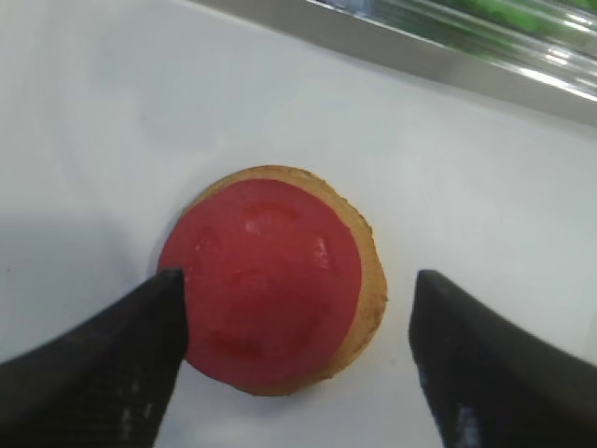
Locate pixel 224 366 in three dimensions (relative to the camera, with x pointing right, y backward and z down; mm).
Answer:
(-30, -177, 61)

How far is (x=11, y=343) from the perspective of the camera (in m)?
0.211

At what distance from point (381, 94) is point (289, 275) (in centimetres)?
9.6

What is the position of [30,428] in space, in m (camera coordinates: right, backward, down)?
(-0.033, -0.055, 0.026)

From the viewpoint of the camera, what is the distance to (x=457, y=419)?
0.308 ft

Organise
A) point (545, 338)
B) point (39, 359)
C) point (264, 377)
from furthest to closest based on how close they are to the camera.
point (545, 338), point (264, 377), point (39, 359)

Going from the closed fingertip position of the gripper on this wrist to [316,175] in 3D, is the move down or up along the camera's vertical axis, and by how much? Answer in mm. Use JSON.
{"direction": "up", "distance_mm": 41}

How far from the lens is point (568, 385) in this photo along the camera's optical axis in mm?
65

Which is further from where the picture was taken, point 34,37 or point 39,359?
point 34,37

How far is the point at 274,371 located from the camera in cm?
17.6

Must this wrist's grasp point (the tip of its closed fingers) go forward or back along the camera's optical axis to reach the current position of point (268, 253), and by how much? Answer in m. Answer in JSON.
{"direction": "forward", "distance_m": 0.049}

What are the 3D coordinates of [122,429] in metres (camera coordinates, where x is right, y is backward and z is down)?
(-0.033, -0.084, 0.040)

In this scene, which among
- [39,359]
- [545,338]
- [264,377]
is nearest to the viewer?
[39,359]

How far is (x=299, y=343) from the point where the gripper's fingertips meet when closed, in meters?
0.057

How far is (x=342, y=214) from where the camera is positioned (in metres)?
0.189

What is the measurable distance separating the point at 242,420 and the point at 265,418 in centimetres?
1.0

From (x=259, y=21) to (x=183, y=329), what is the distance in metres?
0.152

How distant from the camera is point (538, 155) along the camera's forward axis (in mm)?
204

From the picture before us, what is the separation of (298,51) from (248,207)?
8.2 centimetres

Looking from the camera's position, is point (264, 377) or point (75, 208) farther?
point (75, 208)

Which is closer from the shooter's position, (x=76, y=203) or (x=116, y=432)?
(x=116, y=432)

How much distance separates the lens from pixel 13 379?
0.066 m

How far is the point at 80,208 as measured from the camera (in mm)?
213

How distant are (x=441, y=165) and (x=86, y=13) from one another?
0.181 meters

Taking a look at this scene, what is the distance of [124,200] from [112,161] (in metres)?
0.019

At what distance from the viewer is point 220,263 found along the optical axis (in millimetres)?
174

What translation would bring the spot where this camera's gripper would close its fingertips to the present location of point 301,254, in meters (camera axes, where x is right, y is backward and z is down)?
(0.001, -0.050, -0.008)
